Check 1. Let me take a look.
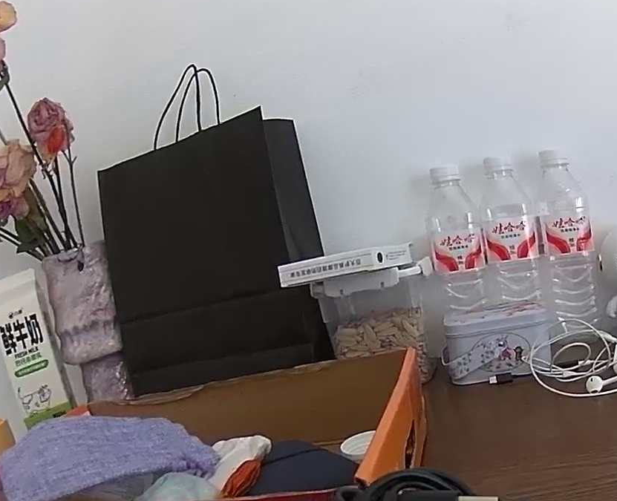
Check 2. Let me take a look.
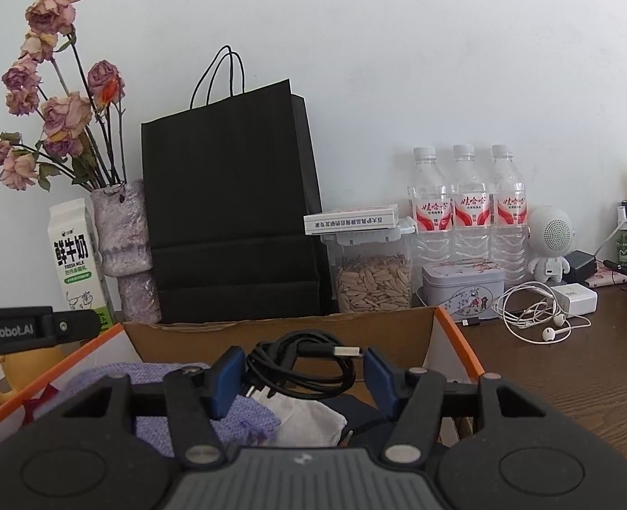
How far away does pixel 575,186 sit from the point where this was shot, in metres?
about 0.450 m
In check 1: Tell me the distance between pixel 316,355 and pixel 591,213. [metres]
about 0.360 m
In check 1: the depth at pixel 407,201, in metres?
about 0.661 m
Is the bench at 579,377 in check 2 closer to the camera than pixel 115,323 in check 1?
yes
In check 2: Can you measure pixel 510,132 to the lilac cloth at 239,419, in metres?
about 0.543 m
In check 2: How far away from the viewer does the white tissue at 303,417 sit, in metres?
about 0.188 m
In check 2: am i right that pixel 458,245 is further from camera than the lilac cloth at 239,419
yes
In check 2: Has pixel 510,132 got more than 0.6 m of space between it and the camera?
no
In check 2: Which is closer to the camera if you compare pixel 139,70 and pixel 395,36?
pixel 395,36
